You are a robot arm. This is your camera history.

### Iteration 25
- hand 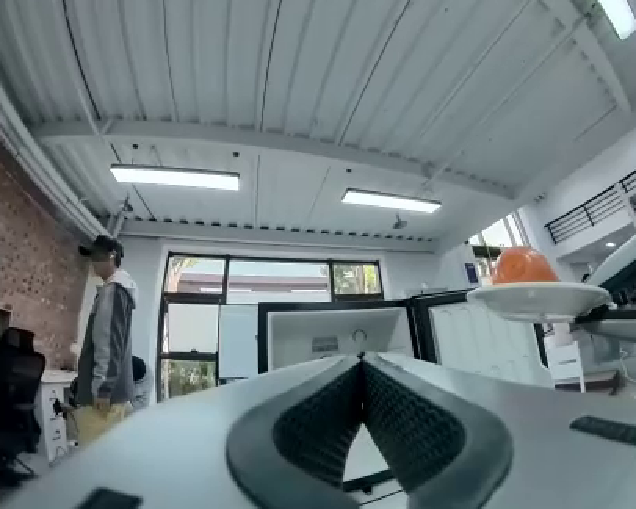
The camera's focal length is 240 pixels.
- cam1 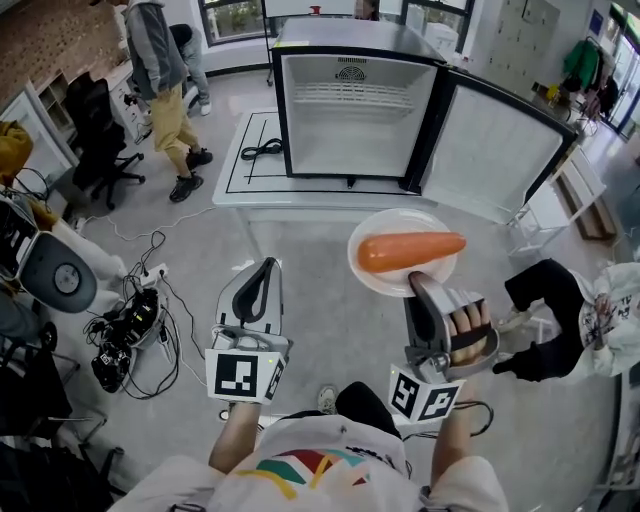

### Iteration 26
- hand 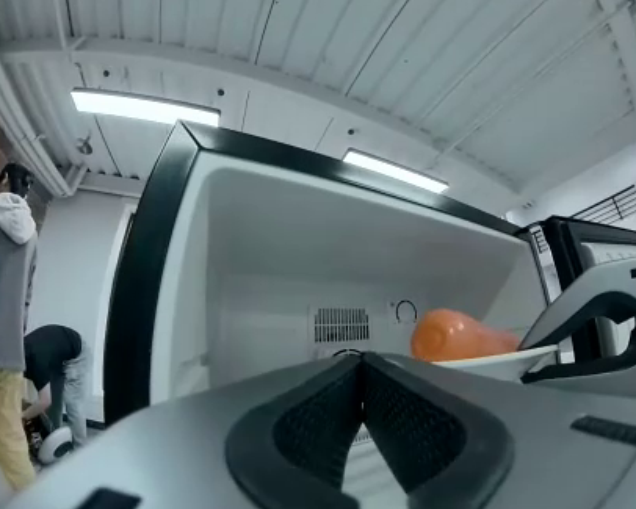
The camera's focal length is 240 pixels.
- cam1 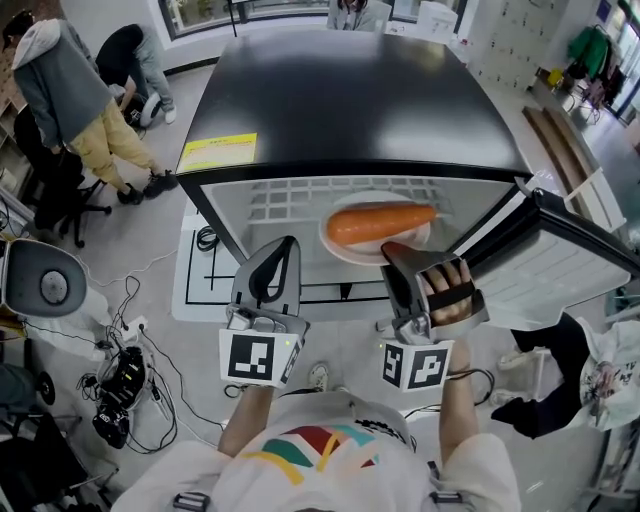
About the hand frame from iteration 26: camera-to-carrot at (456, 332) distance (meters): 0.12
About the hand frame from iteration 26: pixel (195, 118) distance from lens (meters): 1.46
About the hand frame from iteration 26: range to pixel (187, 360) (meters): 0.12
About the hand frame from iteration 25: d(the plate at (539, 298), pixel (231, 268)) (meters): 3.97
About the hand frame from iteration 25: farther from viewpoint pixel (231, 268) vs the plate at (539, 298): pixel (231, 268)
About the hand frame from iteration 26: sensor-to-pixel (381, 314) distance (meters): 0.36
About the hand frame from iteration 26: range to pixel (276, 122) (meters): 1.95
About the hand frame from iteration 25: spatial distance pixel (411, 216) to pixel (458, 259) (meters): 2.08
